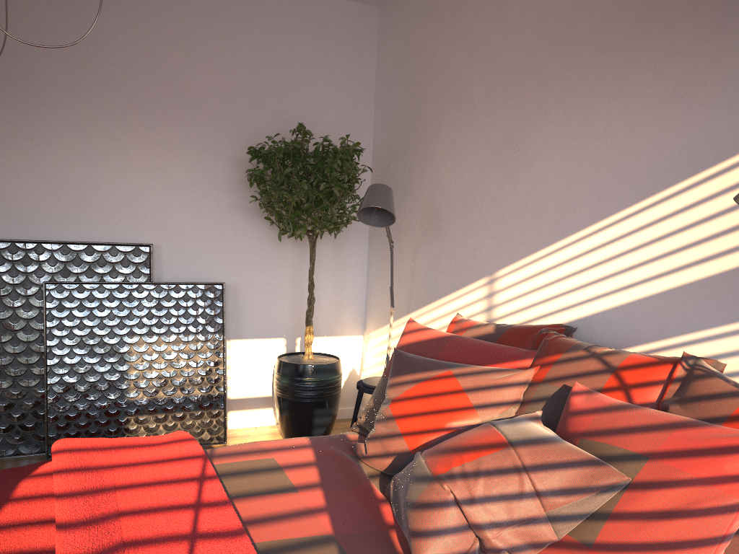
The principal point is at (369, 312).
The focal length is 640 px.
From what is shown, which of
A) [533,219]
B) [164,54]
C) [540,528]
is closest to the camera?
[540,528]

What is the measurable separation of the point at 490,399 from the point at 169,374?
230cm

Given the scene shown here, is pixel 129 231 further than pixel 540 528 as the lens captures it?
Yes

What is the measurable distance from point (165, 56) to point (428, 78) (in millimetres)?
1594

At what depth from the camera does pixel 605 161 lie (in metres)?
2.58

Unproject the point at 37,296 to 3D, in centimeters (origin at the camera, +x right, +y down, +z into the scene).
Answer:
(-190, -9, 366)

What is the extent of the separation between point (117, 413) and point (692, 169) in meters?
3.23

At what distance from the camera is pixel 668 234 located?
2.32 metres

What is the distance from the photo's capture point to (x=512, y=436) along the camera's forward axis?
182 centimetres

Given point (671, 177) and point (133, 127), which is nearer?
point (671, 177)

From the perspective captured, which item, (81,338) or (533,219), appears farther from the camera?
(81,338)

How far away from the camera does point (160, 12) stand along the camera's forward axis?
151 inches

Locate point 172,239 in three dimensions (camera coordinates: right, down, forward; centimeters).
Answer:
(-124, -46, 403)

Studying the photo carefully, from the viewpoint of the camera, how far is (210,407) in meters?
4.01

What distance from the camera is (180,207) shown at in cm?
403

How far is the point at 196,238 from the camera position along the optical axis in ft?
13.4

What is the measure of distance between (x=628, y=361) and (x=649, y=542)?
2.61 feet

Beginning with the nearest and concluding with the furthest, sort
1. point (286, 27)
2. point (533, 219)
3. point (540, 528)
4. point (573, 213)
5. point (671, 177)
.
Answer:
point (540, 528)
point (671, 177)
point (573, 213)
point (533, 219)
point (286, 27)

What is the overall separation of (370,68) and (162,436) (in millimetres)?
3036

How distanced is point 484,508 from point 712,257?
1210 mm

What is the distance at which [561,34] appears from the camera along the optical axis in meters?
2.80

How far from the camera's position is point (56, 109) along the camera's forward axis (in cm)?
366

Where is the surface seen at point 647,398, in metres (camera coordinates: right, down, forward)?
(0.89, 0.28, 2.05)
